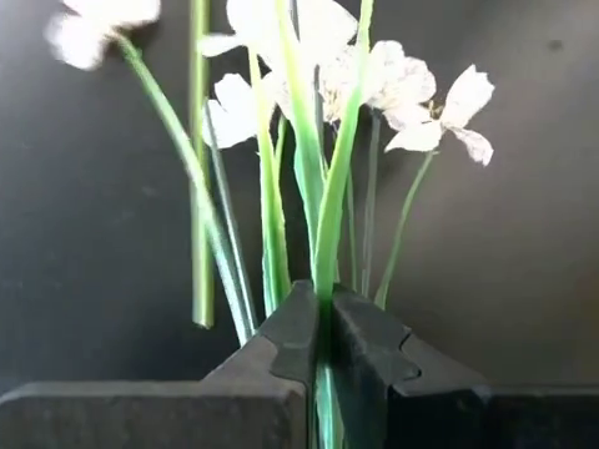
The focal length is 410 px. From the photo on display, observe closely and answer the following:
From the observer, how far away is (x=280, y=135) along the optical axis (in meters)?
0.135

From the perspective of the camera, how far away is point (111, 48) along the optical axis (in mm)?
142

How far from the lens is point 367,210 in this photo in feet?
0.463

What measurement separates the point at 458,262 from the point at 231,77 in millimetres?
103

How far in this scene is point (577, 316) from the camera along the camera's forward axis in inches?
5.65

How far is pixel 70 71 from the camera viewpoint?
0.143m

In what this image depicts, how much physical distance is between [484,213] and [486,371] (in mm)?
55

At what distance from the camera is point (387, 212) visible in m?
0.142

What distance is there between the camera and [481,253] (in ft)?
0.472

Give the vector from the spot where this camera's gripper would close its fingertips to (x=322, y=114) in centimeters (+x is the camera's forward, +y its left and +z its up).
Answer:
(1.7, -0.1, 5.5)

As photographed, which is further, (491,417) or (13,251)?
(13,251)

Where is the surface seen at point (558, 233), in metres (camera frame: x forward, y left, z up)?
(0.145, -0.092, -0.003)

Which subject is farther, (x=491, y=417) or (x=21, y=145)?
(x=21, y=145)

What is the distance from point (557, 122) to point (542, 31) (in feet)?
0.115

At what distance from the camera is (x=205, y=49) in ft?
0.470

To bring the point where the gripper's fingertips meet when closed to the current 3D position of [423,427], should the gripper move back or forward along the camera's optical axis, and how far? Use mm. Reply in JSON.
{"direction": "back", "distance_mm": 61}

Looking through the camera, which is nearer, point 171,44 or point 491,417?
point 491,417

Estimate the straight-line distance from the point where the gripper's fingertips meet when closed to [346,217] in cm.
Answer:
3.9

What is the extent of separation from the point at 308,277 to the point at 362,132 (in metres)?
0.054

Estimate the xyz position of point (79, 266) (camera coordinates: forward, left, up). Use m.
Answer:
(0.134, 0.075, -0.014)

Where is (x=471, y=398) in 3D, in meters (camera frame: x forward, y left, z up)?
(0.039, -0.016, -0.017)

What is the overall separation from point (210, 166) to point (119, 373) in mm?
76

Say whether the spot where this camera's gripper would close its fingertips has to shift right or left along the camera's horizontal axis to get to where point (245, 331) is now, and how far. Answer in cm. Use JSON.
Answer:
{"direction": "left", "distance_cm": 2.5}

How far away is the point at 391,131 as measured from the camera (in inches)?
5.66
